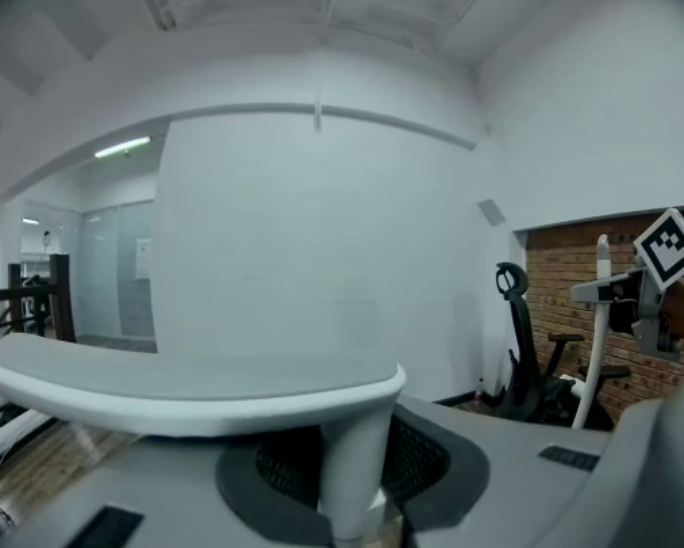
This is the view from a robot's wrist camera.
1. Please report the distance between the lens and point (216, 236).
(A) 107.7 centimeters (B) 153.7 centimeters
A
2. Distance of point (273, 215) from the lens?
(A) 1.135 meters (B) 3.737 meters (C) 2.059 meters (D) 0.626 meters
A
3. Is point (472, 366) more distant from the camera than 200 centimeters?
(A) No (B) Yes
A
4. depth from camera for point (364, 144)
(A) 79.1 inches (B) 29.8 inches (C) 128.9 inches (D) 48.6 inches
D
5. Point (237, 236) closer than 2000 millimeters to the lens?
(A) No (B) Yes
B
